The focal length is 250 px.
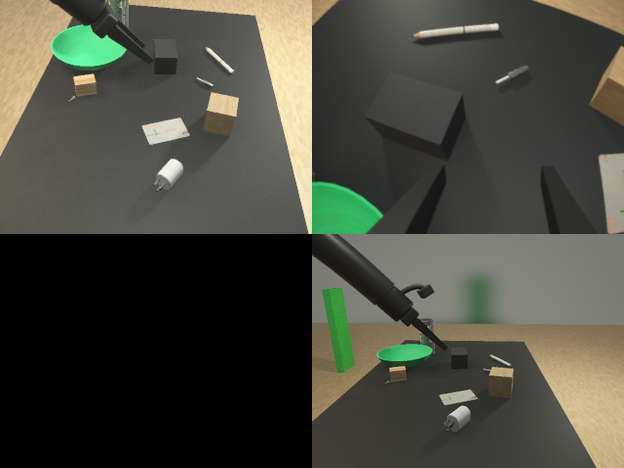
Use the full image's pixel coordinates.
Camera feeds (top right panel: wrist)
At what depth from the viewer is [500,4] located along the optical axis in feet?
1.153

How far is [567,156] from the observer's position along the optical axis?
0.239m

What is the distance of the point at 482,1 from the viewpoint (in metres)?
0.357

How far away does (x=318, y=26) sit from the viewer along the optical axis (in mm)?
359

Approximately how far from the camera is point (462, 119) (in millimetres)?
254

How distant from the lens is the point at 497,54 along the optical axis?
0.304 m

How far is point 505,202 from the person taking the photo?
22.3 cm

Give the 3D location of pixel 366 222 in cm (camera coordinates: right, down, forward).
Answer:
(-9.6, 9.7, 20.3)

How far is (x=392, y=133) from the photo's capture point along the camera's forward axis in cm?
22.9

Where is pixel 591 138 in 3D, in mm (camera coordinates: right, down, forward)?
(133, 25, 245)

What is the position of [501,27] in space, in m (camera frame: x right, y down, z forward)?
(0.044, -0.123, 0.326)

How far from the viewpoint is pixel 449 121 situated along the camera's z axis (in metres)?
0.212
